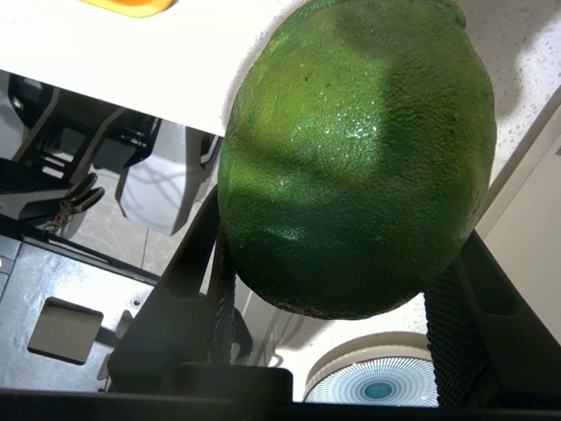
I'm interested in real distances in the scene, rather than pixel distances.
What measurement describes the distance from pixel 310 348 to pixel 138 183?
0.635 metres

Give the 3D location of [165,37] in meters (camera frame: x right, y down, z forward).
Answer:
(-0.073, -0.110, 0.239)

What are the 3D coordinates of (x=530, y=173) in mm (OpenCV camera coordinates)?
(171, -25, 248)

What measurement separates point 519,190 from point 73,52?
0.315 meters

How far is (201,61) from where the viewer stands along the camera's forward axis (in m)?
0.247

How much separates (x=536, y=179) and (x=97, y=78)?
30.2cm

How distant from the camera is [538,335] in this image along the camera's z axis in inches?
2.83

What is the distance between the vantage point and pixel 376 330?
38.1 centimetres

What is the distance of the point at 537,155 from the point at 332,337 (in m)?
0.252

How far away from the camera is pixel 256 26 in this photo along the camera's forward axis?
234 mm

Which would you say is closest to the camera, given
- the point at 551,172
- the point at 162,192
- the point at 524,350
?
the point at 524,350

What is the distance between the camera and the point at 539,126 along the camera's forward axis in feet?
0.865

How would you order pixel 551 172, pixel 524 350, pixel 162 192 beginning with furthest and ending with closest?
pixel 162 192 > pixel 551 172 > pixel 524 350

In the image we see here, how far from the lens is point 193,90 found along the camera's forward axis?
257 millimetres

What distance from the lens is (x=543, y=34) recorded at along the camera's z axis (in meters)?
0.230

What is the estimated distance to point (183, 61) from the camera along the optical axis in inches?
9.70

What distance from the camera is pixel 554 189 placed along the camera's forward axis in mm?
228

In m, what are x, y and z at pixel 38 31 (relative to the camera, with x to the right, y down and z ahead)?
(-0.151, -0.112, 0.237)

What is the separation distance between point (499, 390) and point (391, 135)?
0.050 m

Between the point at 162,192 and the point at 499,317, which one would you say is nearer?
the point at 499,317

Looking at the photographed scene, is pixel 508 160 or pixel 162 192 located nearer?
pixel 508 160

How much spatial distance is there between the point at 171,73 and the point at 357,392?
348 mm

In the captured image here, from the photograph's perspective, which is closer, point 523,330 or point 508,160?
point 523,330
